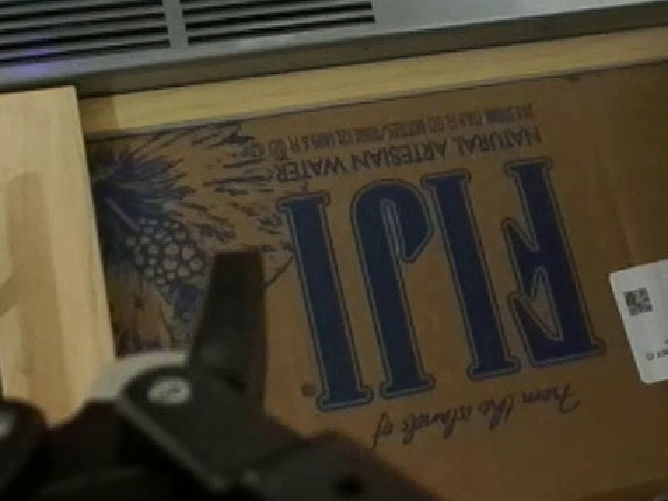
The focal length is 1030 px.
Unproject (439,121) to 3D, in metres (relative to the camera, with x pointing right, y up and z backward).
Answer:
(0.047, 0.058, -0.458)

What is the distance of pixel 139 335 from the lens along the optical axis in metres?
0.406

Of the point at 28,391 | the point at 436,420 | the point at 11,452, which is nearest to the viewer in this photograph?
the point at 11,452

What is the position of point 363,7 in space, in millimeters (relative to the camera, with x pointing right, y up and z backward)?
(13, 106, -443)

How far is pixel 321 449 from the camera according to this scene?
0.099 m

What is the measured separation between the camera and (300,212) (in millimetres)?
436

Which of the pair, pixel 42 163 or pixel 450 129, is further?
pixel 450 129

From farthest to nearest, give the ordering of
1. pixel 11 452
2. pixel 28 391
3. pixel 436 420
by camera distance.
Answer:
pixel 436 420 > pixel 28 391 > pixel 11 452

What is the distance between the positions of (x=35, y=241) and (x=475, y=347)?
0.182 meters

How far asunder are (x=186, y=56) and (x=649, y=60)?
0.220m

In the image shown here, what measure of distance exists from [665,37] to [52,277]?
0.994 feet

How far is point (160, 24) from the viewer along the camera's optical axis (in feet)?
1.394

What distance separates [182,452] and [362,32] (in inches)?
13.95

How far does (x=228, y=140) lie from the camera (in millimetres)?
439

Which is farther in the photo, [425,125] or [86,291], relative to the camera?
[425,125]

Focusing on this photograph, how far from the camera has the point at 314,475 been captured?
0.311ft

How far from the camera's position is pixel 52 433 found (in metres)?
0.117

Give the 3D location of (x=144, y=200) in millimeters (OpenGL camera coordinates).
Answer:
(-78, 21, -423)

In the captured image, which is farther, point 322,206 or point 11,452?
point 322,206

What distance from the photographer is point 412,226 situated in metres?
0.442

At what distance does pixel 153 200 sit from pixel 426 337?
0.415ft

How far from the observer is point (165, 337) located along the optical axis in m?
0.408
